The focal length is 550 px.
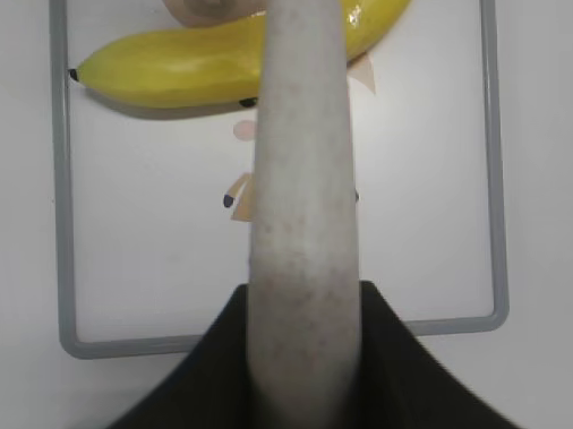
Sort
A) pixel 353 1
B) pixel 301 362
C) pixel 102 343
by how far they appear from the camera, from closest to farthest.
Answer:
pixel 301 362, pixel 353 1, pixel 102 343

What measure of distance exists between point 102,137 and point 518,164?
0.212 metres

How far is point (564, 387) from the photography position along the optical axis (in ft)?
0.938

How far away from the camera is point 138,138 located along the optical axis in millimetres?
279

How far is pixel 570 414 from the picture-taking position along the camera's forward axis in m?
0.286

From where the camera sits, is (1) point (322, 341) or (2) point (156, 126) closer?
(1) point (322, 341)

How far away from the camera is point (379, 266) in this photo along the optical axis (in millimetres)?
280

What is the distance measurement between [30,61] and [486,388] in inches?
11.16

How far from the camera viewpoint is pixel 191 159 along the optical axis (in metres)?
0.279

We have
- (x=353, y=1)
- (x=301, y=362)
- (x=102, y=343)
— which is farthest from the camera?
(x=102, y=343)

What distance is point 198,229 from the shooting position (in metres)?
0.278

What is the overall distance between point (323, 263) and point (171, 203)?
205 mm

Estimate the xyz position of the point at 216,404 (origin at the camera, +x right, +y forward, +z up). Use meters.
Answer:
(-0.009, 0.076, -0.026)

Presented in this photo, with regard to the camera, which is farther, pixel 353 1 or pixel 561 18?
pixel 561 18

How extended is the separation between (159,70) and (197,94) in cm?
1.9

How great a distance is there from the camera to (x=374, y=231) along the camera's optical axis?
28.0cm

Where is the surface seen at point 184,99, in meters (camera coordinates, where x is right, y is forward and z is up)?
(-0.046, 0.254, 0.052)

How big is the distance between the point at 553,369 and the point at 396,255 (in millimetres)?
103

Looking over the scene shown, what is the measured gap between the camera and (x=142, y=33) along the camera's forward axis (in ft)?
0.834

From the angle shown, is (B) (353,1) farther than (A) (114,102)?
No

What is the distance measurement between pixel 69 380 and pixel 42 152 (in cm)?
11.4

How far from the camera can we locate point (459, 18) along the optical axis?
0.929 ft

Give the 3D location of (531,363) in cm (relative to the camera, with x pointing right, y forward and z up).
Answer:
(12.8, 28.6, -7.8)
